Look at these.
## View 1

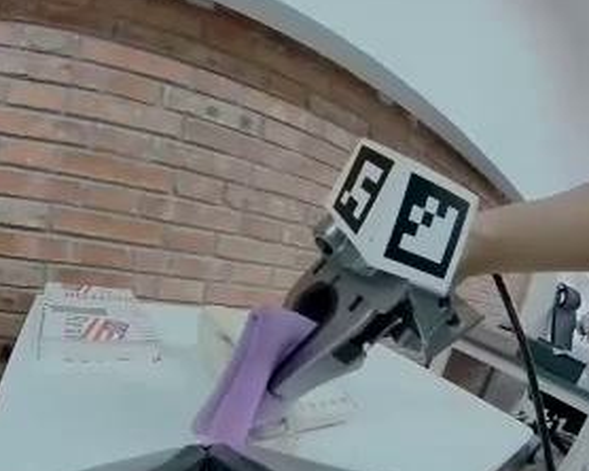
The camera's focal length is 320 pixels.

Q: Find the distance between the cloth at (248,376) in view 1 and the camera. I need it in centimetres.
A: around 21.3 centimeters
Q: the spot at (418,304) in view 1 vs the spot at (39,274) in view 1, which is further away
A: the spot at (39,274) in view 1
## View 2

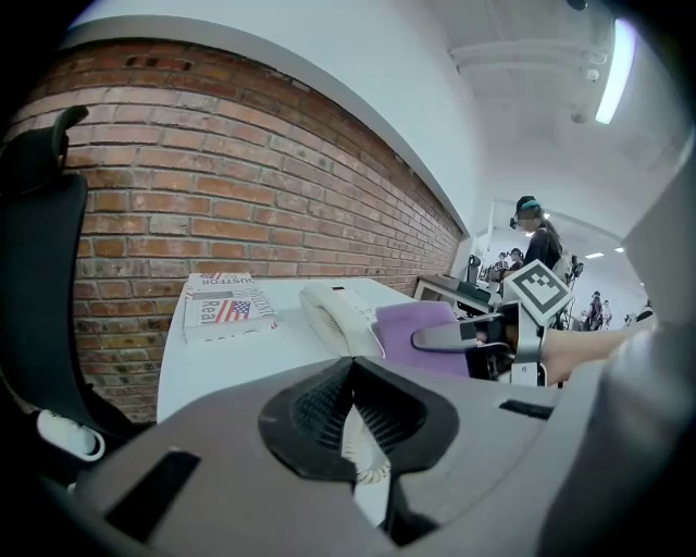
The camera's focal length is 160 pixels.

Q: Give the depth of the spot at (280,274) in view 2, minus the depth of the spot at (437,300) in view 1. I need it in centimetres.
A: 36.0 centimeters
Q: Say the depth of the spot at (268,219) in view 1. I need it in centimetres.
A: around 81.4 centimeters
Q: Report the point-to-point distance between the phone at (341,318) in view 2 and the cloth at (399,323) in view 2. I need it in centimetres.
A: around 10.4 centimeters
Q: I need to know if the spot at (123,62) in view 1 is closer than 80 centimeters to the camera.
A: yes
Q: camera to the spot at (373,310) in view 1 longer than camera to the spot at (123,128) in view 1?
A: no
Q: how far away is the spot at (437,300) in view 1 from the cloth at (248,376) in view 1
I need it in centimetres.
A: around 13.9 centimeters
